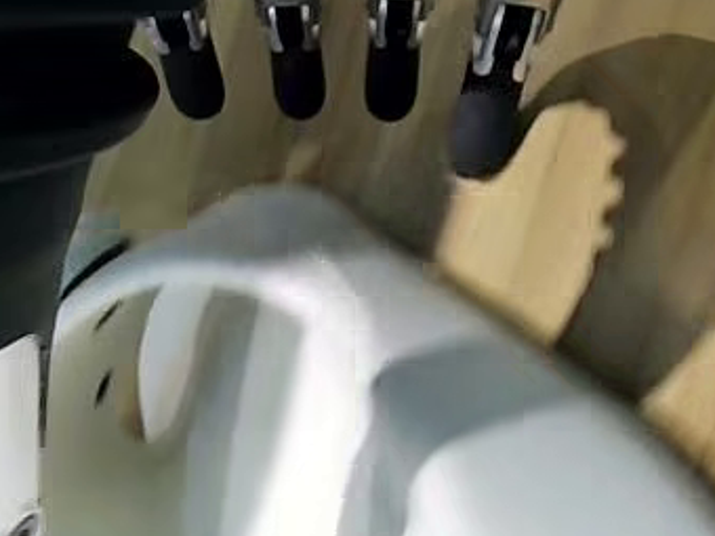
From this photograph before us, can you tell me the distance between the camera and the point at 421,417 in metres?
0.158

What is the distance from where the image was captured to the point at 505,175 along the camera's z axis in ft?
0.749

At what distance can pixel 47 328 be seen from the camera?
3.16 inches

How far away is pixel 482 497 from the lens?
0.143 metres

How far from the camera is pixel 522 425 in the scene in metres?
0.154

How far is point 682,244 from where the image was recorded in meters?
0.191

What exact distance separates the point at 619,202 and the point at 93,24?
0.583 feet

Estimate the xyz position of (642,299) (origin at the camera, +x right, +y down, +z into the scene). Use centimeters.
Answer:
(8.4, 0.9, 19.7)

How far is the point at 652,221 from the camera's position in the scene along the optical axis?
196 mm

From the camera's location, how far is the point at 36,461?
0.293ft

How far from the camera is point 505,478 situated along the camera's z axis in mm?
145

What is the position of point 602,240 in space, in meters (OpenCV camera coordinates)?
(0.075, -0.009, 0.204)

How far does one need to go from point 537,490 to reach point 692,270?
0.287 feet

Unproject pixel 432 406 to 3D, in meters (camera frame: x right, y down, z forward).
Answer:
(0.018, 0.033, 0.159)
